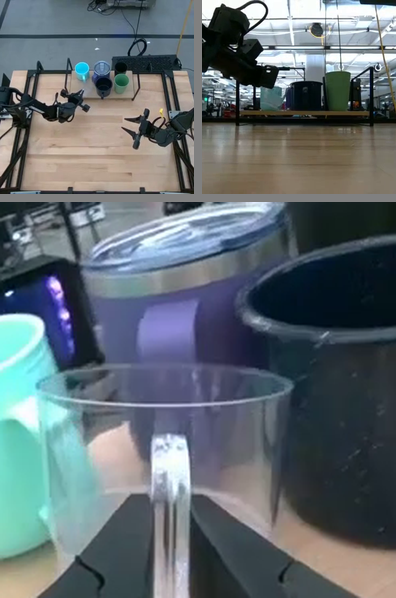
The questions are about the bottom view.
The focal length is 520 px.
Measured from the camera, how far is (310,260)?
0.224 metres

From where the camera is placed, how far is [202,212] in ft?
0.954

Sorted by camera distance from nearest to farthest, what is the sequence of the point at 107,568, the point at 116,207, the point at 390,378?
1. the point at 107,568
2. the point at 390,378
3. the point at 116,207

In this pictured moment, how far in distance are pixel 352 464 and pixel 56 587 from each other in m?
0.135

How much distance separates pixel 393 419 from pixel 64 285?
216.3 centimetres

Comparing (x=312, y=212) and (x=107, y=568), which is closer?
(x=107, y=568)

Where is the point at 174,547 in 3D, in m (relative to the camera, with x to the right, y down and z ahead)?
(-0.005, 0.028, 0.096)

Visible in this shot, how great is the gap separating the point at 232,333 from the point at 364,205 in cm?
11.0

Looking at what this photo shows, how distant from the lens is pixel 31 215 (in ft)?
8.800

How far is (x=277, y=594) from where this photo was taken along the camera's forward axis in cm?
6.5

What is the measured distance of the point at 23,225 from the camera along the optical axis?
8.767ft

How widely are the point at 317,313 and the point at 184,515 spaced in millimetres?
153

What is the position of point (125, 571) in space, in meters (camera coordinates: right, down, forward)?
(-0.010, 0.024, 0.069)

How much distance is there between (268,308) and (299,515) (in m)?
0.084

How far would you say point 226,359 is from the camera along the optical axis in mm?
212

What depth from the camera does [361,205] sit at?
270 mm

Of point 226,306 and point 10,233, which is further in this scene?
point 10,233

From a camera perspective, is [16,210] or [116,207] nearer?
[16,210]

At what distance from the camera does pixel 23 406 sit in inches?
6.92

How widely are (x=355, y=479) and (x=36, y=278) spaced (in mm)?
2123

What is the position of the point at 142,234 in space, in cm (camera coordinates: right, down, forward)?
(-2.9, -8.5, 27.2)

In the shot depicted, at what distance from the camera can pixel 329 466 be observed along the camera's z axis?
18.5 centimetres

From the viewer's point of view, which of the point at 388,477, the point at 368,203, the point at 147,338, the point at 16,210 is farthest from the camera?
the point at 16,210
